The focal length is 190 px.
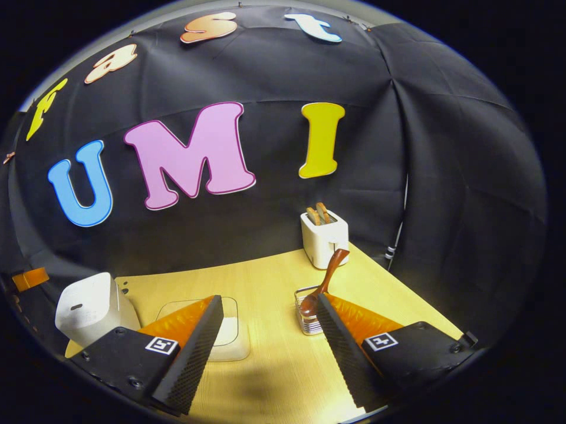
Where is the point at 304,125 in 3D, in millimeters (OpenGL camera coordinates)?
(74, 306, -539)

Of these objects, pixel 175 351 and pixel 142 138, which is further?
pixel 142 138

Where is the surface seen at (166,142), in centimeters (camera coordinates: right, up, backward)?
(-30.8, 22.0, -41.3)

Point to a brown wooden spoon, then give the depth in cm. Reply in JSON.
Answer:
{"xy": [327, 278], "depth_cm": 36.6}

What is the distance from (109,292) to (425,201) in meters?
1.003

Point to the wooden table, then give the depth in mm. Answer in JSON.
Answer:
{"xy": [273, 282], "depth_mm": 561}

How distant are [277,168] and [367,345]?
1.865 feet

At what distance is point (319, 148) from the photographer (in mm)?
596

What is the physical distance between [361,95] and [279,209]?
59.3 centimetres

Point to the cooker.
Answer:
[89,309]

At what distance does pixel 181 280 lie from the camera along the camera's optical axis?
598mm

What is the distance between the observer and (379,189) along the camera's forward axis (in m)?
0.683

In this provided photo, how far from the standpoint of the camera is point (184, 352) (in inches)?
2.22

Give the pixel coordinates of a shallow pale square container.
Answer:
[232,335]

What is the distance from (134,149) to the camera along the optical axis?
387mm

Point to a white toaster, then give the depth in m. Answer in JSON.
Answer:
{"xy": [323, 235], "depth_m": 0.554}

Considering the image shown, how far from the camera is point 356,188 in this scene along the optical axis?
0.698 m

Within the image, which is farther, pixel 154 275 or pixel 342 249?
pixel 154 275

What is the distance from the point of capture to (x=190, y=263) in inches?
25.05

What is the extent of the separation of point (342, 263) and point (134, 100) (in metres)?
0.874

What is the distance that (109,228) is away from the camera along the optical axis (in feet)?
1.479

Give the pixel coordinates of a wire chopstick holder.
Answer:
[308, 321]

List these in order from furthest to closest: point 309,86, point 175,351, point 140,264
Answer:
point 140,264
point 309,86
point 175,351
